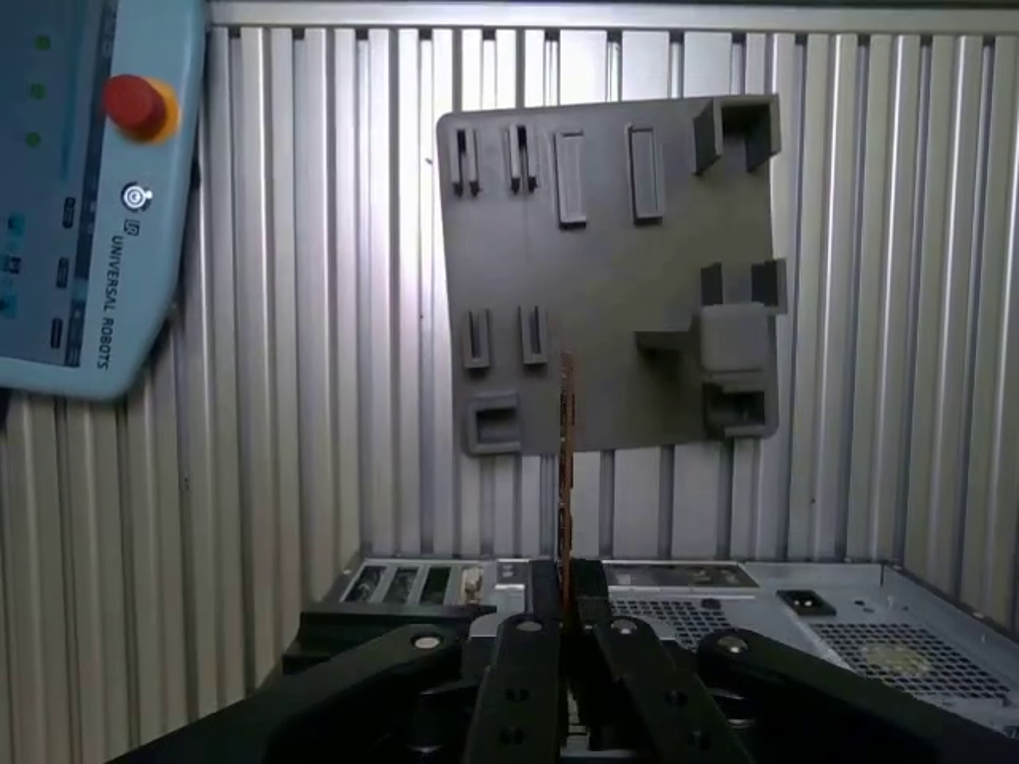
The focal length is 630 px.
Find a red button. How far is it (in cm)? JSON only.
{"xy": [136, 107], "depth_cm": 34.2}
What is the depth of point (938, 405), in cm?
41.0
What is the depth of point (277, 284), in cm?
40.0
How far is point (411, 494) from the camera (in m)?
0.41
